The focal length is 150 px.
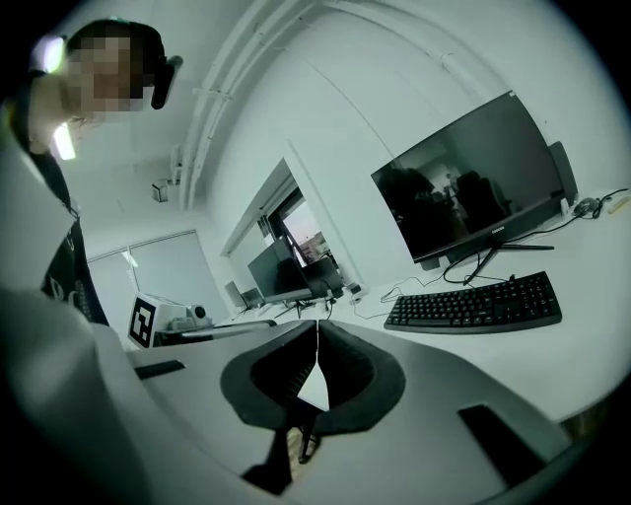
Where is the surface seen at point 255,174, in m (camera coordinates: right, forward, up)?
(-0.568, 1.269, 0.694)

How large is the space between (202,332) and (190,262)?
2834 mm

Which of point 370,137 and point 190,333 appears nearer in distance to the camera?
point 190,333

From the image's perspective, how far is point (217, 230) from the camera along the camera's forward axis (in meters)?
2.30

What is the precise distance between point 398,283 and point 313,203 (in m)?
0.69

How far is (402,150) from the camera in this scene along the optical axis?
1.919 ft

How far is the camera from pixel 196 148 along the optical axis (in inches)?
59.78

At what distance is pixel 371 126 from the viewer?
63.0cm

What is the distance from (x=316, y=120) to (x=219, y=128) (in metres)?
1.67

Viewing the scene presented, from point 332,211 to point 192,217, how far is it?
2.83 metres

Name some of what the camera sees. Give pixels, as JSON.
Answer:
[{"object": "keyboard", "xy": [474, 303]}]

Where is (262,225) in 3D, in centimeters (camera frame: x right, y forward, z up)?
(-62.5, 168.1, 26.2)

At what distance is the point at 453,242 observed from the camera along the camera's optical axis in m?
0.40

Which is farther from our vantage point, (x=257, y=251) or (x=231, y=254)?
(x=231, y=254)

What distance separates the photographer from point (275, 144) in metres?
1.04

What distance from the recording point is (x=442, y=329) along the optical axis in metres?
0.26

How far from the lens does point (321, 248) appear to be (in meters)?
1.37
